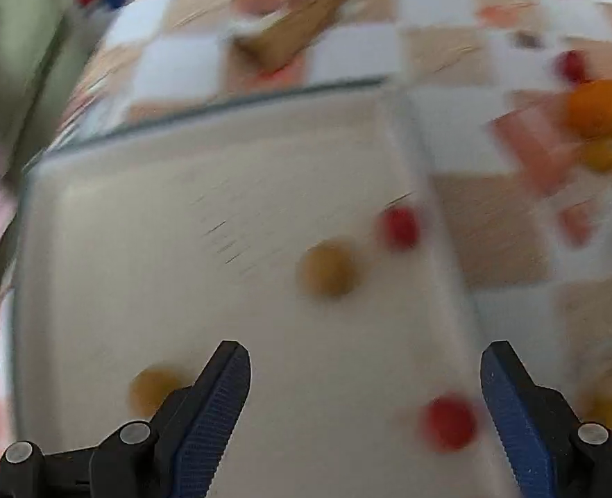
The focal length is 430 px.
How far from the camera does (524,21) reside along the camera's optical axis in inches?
10.56

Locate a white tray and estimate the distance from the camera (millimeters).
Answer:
(250, 178), 227 millimeters

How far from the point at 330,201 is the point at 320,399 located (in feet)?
0.32

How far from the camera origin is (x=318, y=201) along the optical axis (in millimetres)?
218

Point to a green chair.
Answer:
(18, 30)

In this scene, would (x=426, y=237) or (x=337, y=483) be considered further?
(x=426, y=237)

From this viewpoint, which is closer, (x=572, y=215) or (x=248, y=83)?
(x=572, y=215)

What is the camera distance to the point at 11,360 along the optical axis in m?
0.17

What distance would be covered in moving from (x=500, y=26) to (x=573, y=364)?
24.6 centimetres

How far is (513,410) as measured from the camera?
83 millimetres

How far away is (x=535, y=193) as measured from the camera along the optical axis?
211mm

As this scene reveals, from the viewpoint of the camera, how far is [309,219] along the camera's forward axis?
8.43 inches

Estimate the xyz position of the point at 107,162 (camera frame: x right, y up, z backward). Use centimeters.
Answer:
(-11.7, 4.8, -22.7)

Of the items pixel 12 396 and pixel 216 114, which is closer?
pixel 12 396

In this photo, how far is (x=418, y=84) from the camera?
0.25 metres

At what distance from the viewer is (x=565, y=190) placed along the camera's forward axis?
0.685 feet

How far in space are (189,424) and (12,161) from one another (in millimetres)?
691

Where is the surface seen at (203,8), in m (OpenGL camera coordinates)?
(-0.090, 0.195, -0.307)

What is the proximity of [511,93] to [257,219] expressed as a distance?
179mm
